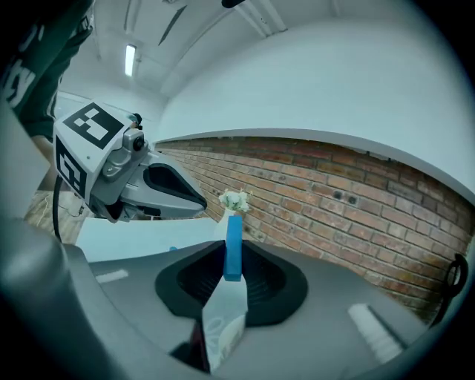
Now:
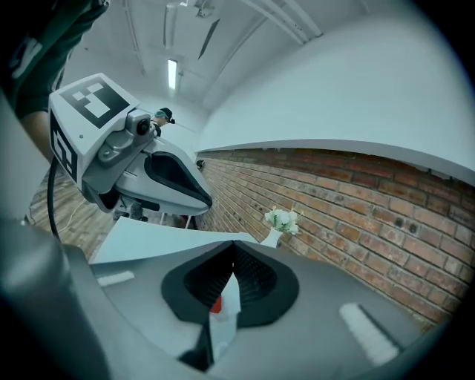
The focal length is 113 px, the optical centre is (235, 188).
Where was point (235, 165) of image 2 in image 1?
[193, 154]
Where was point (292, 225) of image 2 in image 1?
[243, 203]
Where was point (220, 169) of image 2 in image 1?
[179, 159]
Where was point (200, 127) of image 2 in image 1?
[158, 116]
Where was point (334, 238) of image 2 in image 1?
[280, 211]
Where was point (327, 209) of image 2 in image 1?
[272, 188]
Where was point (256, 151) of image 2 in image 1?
[212, 139]
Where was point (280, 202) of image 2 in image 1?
[234, 185]
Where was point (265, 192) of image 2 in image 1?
[221, 178]
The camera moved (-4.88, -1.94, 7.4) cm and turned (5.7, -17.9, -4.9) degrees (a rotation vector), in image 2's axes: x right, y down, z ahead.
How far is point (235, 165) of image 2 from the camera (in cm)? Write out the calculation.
Same point in image 1: (193, 154)
Lens distortion: small
Without the rotation = (193, 154) rotated by (-5.7, 17.9, 4.9) degrees = (233, 166)
Disparity in x = 233 - 235 = -2 px, too small to triangulate
Depth: about 128.6 cm
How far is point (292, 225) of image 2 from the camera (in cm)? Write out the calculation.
Same point in image 1: (243, 203)
Lens distortion: too large to triangulate
Depth: about 46.2 cm
